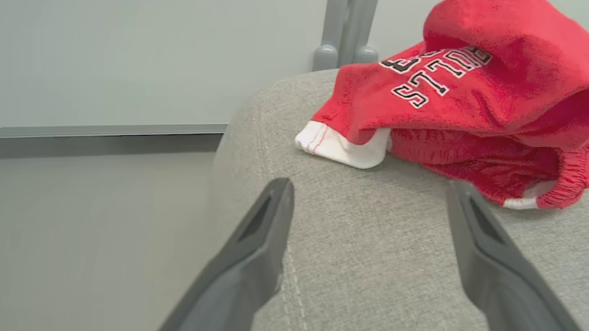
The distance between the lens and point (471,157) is 22.9cm.
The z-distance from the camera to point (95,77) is 59.9cm.
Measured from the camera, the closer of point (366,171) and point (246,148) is point (366,171).
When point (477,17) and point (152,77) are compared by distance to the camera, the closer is point (477,17).
